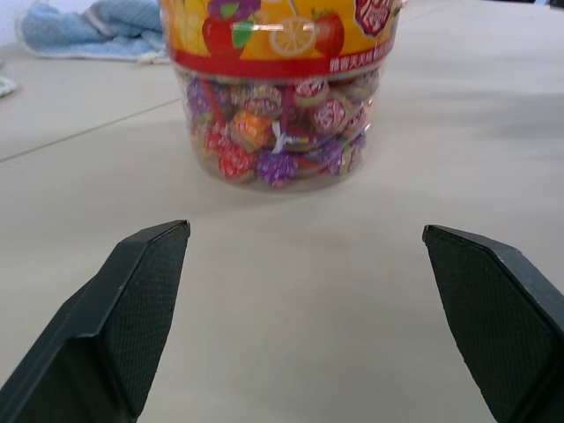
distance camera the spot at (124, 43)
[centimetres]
46.4 centimetres.
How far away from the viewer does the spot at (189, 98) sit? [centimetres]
20.8 centimetres.
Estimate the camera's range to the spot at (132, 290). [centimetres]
6.4 centimetres.
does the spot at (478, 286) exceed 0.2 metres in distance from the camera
Nope.
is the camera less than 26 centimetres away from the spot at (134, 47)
Nope.
